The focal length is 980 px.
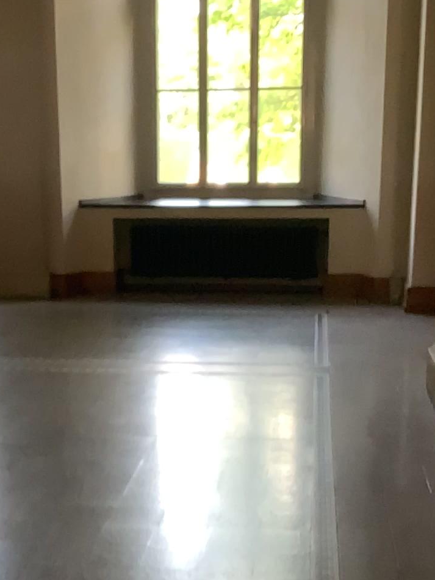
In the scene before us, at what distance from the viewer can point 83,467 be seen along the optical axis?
14.3ft

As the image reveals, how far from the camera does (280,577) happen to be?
3289 mm

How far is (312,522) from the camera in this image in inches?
148

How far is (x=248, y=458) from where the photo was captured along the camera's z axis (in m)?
4.48

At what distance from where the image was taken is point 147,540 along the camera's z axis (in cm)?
357
